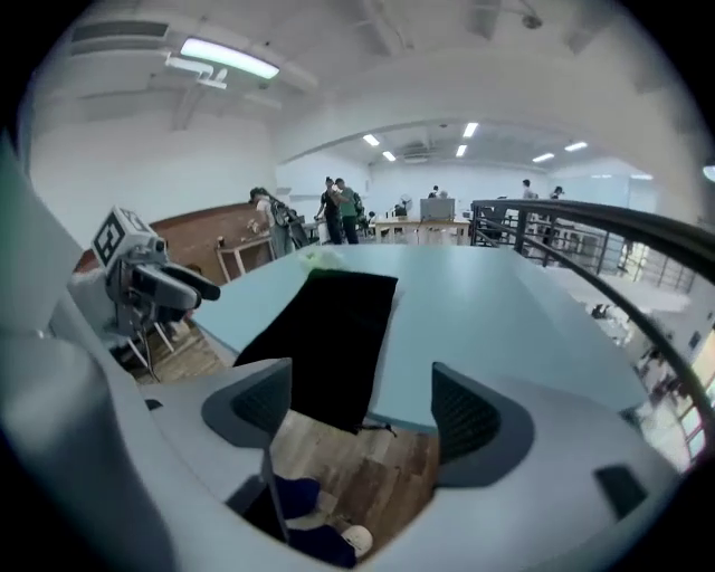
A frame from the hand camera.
Need the camera-distance difference: the bag at (329, 325) minus point (451, 331).
[A] 7 centimeters
[B] 5 centimeters
B
How far apart are the bag at (329, 325) and point (454, 232) in real space, point to point?
[A] 999 centimeters
[B] 568 centimeters
[C] 183 centimeters
[D] 323 centimeters
B
how far away is point (476, 206) from the camera in this shot
[A] 182 centimeters
[B] 398 centimeters
A
Is the gap between the camera and point (234, 218) smaller than 200 centimeters?
[A] No
[B] Yes
A
whats closer to the camera point (379, 126) or point (454, 232)
[A] point (379, 126)
[B] point (454, 232)
A
What distance separates point (379, 126) from point (476, 206)?
[A] 175 centimeters
[B] 104 centimeters
A
Please verify whether the lens is less than 500 centimeters from point (356, 132).
[A] Yes
[B] No
A
How far apart are point (356, 132) and point (234, 218) in real space, point to point?
[A] 422 centimeters
[B] 91 centimeters
[C] 152 centimeters
[D] 253 centimeters
D
